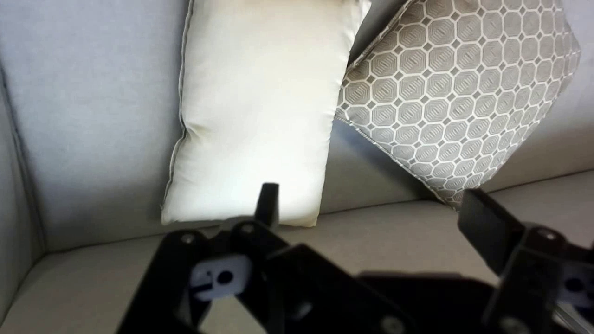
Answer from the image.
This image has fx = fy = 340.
**Question:** The white pillow at pixel (260, 106) or the surface at (370, 166): which one is nearer the camera?
**Answer:** The white pillow at pixel (260, 106)

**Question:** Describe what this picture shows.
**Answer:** A dark gripper is in front of a greyish sofa that has a plain pale cushion and a geometric-patterned one resting on it.

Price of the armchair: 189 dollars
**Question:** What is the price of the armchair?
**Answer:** The armchair costs 189 dollars.

**Question:** Ranking the surface at (303, 51) and the surface at (151, 243) by distance from the camera, which comes out farther?
**Answer:** The surface at (151, 243)

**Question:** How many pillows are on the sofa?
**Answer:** Two pillows

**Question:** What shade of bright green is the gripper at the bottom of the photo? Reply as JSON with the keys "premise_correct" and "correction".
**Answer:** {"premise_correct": false, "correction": "The gripper is mostly black, not bright green."}

